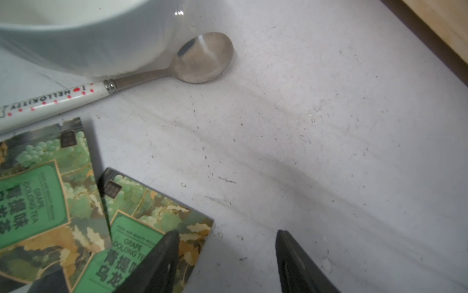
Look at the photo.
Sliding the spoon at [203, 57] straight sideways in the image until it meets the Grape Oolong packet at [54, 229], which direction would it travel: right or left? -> left
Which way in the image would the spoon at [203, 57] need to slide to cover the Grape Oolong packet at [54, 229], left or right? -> left
